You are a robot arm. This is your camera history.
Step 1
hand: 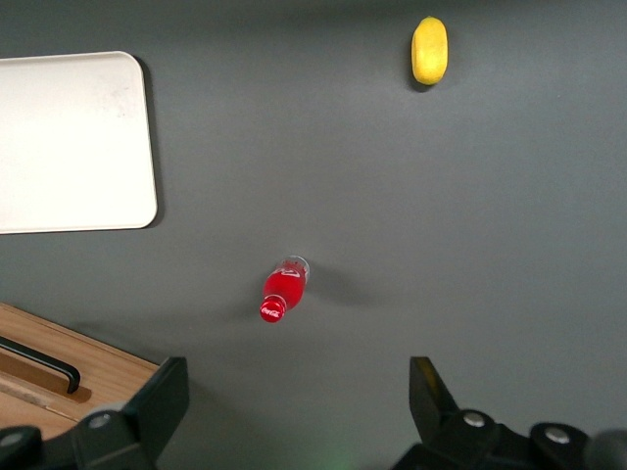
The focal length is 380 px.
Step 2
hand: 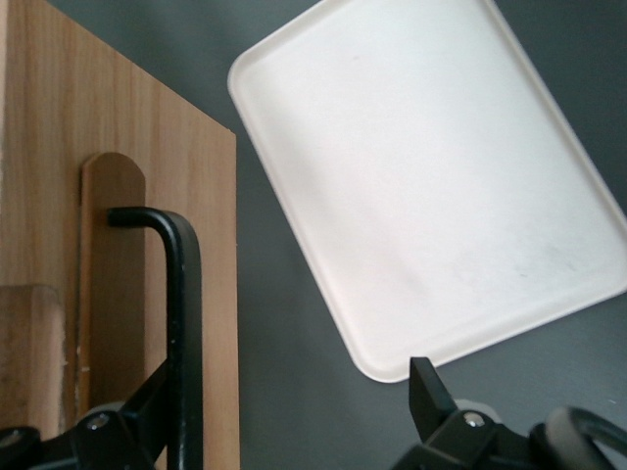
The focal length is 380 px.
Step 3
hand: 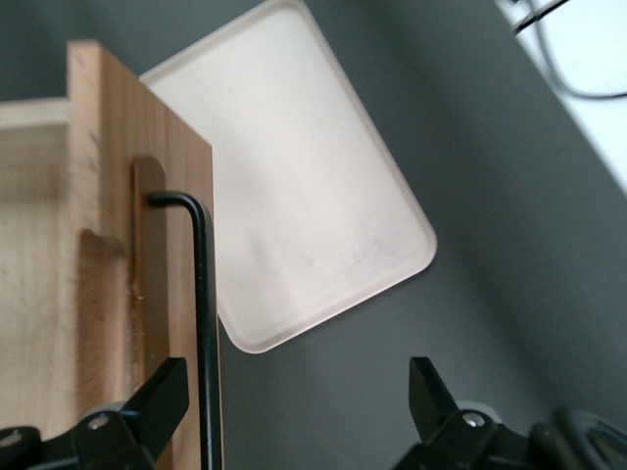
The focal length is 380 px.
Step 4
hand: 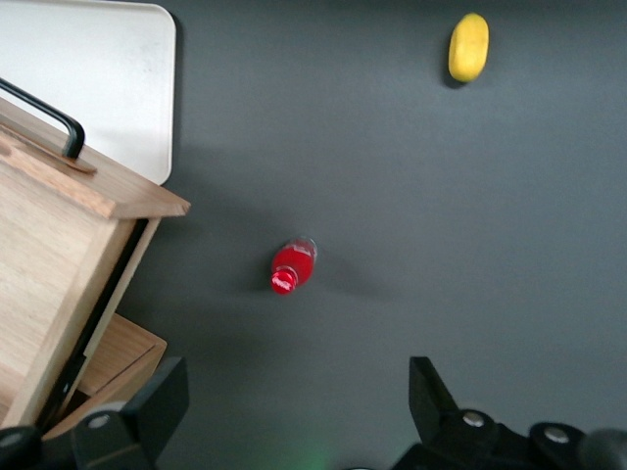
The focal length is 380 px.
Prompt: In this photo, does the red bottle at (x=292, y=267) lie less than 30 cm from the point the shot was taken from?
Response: no

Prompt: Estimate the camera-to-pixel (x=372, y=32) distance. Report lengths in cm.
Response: The z-distance from the camera to pixel (x=372, y=32) is 55 cm.

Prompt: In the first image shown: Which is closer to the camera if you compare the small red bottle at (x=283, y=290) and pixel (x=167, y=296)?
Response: Comparing the small red bottle at (x=283, y=290) and pixel (x=167, y=296), the smaller distance from the camera belongs to the small red bottle at (x=283, y=290).

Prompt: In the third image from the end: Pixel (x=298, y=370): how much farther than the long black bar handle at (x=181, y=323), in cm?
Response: The additional distance from the camera to pixel (x=298, y=370), beyond the long black bar handle at (x=181, y=323), is 27 cm.

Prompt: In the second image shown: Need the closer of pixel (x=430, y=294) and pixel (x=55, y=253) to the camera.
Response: Between pixel (x=430, y=294) and pixel (x=55, y=253), the lens is nearest to pixel (x=55, y=253).

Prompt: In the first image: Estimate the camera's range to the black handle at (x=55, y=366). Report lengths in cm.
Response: The range from the camera to the black handle at (x=55, y=366) is 53 cm.

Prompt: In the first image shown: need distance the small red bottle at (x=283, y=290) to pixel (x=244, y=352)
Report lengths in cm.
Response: Pixel (x=244, y=352) lies at a distance from the small red bottle at (x=283, y=290) of about 23 cm.

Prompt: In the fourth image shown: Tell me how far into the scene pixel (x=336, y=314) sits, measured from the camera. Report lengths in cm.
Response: From where the picture was taken, pixel (x=336, y=314) is about 62 cm away.

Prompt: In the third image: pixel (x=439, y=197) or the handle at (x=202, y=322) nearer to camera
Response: The nearer to the camera, of pixel (x=439, y=197) and the handle at (x=202, y=322), is the handle at (x=202, y=322).

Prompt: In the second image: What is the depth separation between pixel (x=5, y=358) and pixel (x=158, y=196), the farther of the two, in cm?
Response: Pixel (x=158, y=196) sits deeper in the scene than pixel (x=5, y=358), by 6 cm.

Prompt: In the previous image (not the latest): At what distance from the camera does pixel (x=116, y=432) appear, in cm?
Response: From the lens, pixel (x=116, y=432) is about 10 cm away.

